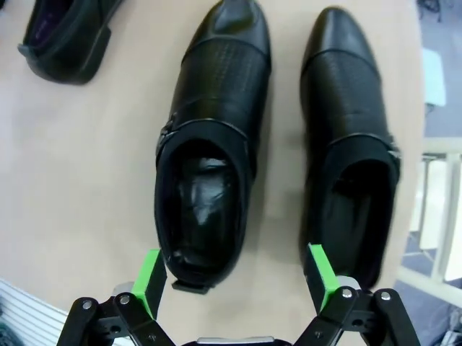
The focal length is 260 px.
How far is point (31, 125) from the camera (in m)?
0.274
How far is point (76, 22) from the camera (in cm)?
18.9
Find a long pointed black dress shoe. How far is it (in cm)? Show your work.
Position in the image: (236, 86)
Edge pixels: (161, 136), (256, 151)
Size in the image = √((256 − 161)² + (151 − 136)²) = 96 px
Real size ≈ 7.0 cm
Distance = focal length × real size ÷ size in the image = 260 × 7.0 ÷ 96 = 19.0 cm
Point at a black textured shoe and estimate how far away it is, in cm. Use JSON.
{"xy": [68, 32], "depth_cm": 18.7}
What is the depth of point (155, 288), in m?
0.125
